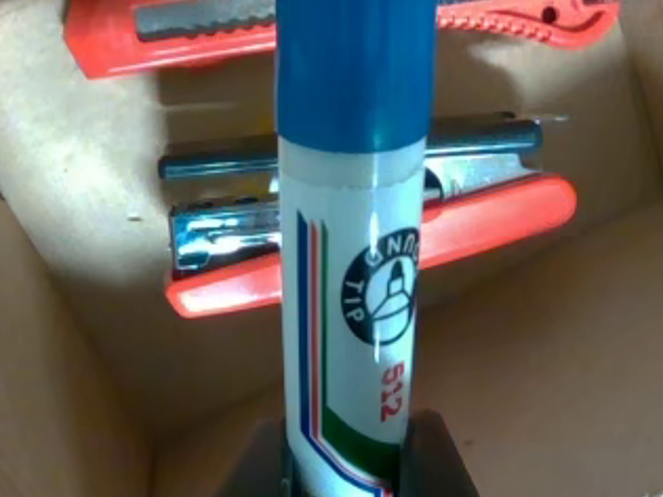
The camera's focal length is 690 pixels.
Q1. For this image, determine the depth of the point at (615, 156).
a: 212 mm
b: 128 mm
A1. a

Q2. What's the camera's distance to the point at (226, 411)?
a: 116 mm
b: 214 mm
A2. b

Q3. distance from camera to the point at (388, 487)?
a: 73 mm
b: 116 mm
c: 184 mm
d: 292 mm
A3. a

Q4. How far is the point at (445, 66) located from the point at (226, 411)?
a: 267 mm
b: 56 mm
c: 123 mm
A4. c

